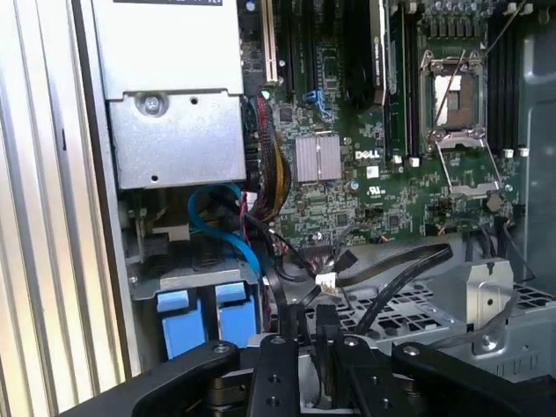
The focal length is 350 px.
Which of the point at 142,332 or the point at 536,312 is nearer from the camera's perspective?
the point at 142,332

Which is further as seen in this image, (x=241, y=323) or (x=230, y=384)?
(x=241, y=323)

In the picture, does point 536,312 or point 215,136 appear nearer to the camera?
point 215,136

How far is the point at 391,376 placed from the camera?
0.298 feet

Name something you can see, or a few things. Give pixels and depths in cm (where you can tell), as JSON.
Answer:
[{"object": "thin blue wire", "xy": [216, 233]}, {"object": "perforated grey metal cage", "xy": [420, 308], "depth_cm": 34.0}]

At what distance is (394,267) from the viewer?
38.9 cm

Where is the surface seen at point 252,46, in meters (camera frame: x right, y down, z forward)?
(-0.022, -0.145, 0.310)

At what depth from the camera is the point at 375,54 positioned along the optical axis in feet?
0.867

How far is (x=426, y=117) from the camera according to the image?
14.09 inches

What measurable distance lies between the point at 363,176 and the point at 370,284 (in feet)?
0.401

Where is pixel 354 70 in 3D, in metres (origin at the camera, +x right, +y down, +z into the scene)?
(0.066, -0.119, 0.300)

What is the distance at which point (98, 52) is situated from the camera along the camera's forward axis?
0.159 metres

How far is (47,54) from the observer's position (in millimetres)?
299

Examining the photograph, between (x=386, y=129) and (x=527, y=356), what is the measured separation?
25.3 cm

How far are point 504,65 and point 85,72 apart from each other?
15.92 inches

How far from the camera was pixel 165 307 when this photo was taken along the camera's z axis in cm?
18.4

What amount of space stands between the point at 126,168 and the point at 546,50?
0.429 meters

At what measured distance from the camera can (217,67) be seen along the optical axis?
17.2cm
